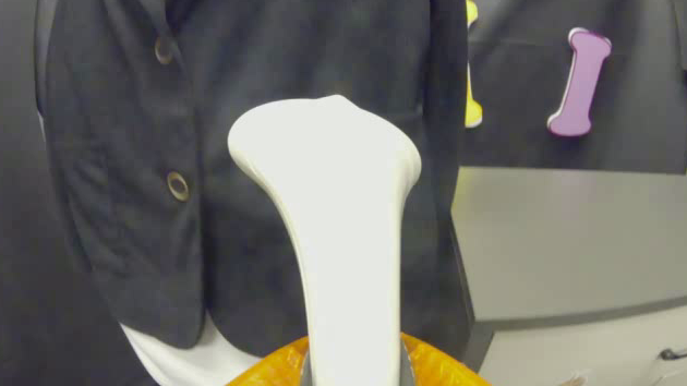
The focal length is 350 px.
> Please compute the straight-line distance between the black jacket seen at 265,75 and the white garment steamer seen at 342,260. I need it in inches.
6.3 in
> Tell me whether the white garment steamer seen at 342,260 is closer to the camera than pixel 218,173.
yes
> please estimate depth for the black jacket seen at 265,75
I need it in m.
0.218 m
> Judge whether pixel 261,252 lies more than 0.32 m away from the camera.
no
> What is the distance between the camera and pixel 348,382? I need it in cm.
10.0 cm
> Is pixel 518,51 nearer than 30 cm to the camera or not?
no
